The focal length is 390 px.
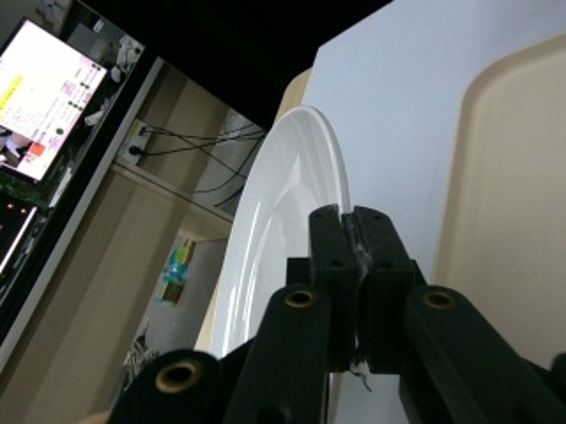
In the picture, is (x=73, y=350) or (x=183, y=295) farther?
(x=183, y=295)

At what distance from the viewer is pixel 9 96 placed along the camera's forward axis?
1.712 meters

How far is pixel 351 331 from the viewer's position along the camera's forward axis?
8.0 centimetres

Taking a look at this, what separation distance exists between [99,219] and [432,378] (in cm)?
150.1

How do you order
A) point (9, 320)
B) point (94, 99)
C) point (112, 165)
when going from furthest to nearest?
point (94, 99) > point (112, 165) > point (9, 320)

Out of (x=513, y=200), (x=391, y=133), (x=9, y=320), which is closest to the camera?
(x=513, y=200)

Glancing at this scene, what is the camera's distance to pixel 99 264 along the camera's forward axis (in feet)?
4.567

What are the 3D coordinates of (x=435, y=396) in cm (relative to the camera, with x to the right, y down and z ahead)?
(2.5, 3.1, 6.2)

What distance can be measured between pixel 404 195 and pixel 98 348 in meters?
1.376

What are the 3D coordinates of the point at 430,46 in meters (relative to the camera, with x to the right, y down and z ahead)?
(0.142, -0.159, 0.356)

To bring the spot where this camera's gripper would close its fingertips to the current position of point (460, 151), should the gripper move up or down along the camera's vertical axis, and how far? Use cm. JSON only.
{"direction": "up", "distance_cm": 5.2}

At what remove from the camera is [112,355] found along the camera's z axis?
4.554 ft

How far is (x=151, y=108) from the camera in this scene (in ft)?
5.060

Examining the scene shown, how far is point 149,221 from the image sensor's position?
149.8 cm

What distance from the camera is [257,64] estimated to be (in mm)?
1305

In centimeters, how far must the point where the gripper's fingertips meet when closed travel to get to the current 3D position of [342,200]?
1.7

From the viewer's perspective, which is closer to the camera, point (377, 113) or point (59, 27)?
point (377, 113)

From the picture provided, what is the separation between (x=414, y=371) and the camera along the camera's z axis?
0.069 m

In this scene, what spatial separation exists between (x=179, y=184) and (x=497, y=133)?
144.6 centimetres

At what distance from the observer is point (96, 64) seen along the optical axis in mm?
1867

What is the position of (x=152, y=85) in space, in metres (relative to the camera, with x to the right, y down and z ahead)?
(-0.506, -0.497, 1.551)

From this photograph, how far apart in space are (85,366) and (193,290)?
2.189ft

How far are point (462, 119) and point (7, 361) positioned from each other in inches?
57.00

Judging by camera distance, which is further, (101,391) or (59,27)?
(59,27)

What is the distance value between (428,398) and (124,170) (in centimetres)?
153.2

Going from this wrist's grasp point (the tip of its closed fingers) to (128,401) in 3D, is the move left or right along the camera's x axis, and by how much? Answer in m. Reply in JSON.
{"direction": "left", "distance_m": 0.040}

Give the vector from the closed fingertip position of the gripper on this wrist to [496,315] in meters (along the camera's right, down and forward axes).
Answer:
(0.100, 0.050, 0.092)
